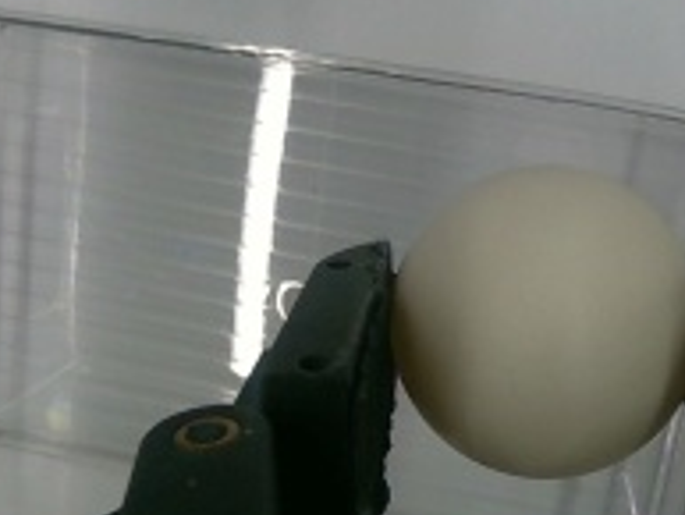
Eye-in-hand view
Pixel (228, 79) is more remote from the camera than the ball at (544, 321) by 7 inches.
The estimated depth of pixel (285, 307) from the camera is 11 inches.
Comparing pixel (250, 342) and pixel (324, 474), the more distant object is pixel (250, 342).
In camera coordinates, pixel (310, 65) has a depth of 10 inches.
Comparing how far pixel (406, 12) and pixel (239, 275) are from the camera, the farther is pixel (239, 275).
The ball at (544, 321) and pixel (310, 65) are 8 inches apart.
